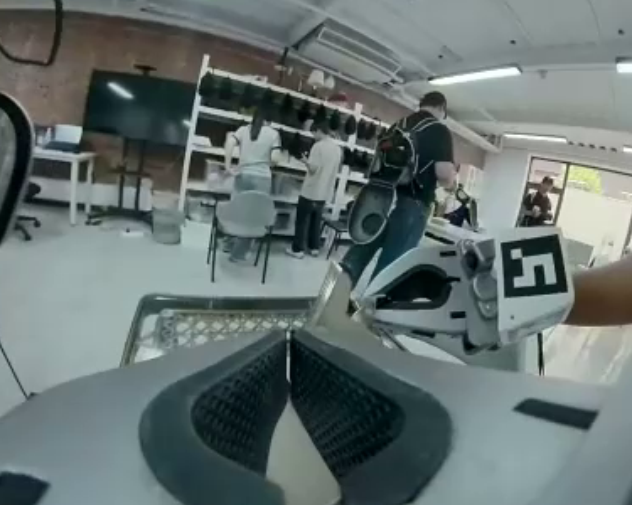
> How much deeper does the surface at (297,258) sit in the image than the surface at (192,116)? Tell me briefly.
0.75 m.
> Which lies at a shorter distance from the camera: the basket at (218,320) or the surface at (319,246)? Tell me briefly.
The basket at (218,320) is in front.
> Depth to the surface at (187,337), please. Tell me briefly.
That's 0.50 m.
